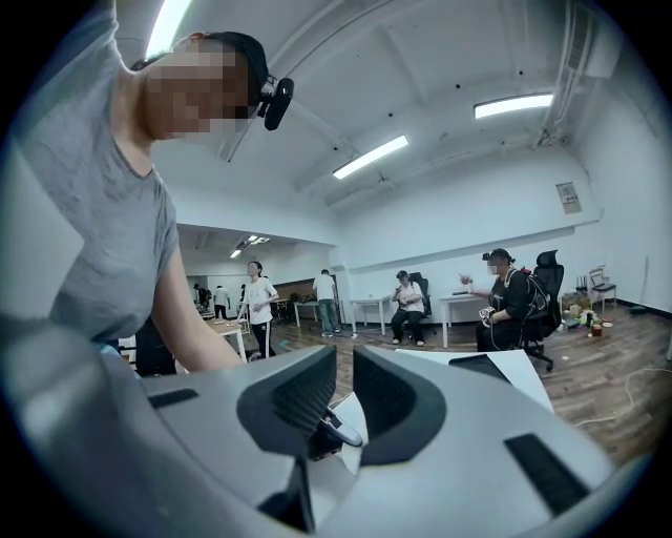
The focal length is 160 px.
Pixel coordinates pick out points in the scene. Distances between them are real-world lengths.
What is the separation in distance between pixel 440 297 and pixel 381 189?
241.5cm

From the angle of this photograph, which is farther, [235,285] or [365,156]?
[235,285]

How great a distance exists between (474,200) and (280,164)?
3462 millimetres

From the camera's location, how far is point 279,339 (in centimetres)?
327.6

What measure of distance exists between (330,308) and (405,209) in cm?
258.6

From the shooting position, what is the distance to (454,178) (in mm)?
2302

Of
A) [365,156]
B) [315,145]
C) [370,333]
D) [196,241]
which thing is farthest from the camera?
[196,241]

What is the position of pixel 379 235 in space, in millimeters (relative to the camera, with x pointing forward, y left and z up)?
(3294, -857, 650)

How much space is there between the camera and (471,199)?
2.166m

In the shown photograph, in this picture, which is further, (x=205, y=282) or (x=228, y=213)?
(x=205, y=282)

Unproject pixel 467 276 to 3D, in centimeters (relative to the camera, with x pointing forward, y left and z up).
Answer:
(213.9, -205.4, -16.8)

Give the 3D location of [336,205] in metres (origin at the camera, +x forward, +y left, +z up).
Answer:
(3.671, 0.067, 1.463)

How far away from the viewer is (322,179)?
9.074ft

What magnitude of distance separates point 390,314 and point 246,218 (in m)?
3.304

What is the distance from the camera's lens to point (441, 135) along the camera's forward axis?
185.1cm

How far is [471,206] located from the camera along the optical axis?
7.162 ft

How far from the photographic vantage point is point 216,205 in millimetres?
1893

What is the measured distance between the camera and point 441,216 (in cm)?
252.7

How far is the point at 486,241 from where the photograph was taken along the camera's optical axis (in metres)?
2.085

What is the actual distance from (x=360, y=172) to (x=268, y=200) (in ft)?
6.043

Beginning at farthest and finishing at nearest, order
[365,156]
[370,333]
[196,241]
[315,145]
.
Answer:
[196,241]
[370,333]
[315,145]
[365,156]

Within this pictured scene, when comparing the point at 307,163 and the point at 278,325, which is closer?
the point at 307,163

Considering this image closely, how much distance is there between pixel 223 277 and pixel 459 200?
23.204 feet
